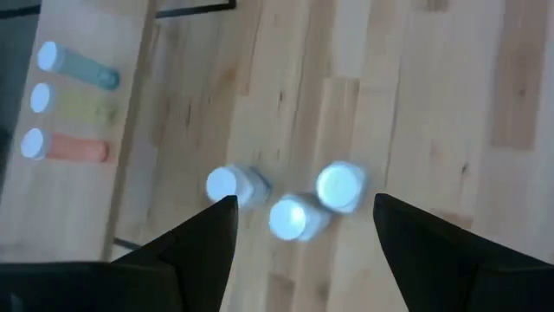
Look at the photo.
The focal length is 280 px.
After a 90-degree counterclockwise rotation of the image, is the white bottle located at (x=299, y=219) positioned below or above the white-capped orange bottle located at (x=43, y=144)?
above
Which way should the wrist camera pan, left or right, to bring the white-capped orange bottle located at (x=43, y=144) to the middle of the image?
left
